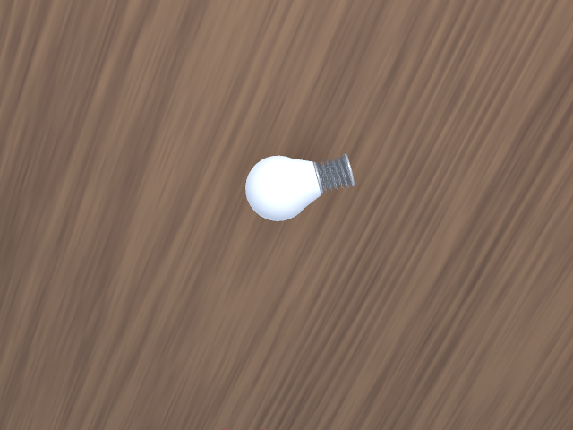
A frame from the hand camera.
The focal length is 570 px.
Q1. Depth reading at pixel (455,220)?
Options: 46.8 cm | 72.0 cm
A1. 46.8 cm

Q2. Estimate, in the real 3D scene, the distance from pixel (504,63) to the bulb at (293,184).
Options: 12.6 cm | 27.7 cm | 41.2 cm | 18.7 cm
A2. 18.7 cm

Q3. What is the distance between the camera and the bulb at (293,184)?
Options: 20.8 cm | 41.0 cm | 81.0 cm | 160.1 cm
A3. 41.0 cm

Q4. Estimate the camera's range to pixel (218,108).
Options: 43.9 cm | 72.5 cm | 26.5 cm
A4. 43.9 cm

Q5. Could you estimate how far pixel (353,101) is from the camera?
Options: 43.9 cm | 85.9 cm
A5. 43.9 cm

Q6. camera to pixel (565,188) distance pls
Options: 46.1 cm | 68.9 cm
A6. 46.1 cm

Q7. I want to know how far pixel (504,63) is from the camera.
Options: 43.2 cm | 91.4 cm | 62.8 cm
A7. 43.2 cm

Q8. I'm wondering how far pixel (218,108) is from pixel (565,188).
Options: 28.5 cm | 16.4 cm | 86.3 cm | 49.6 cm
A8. 28.5 cm

